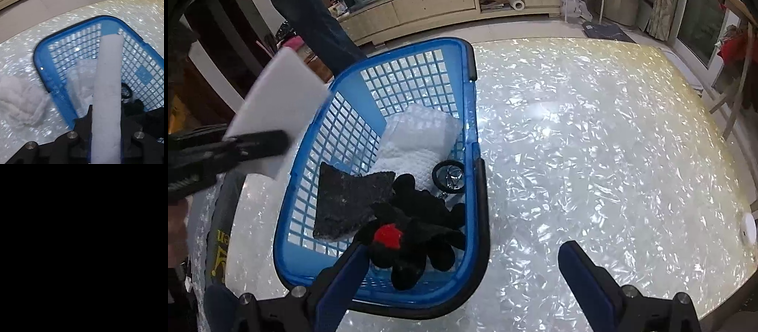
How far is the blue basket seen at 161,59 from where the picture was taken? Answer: 20.0 centimetres
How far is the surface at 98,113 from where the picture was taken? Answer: 9.2 centimetres
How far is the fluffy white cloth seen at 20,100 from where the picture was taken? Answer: 29.2 centimetres
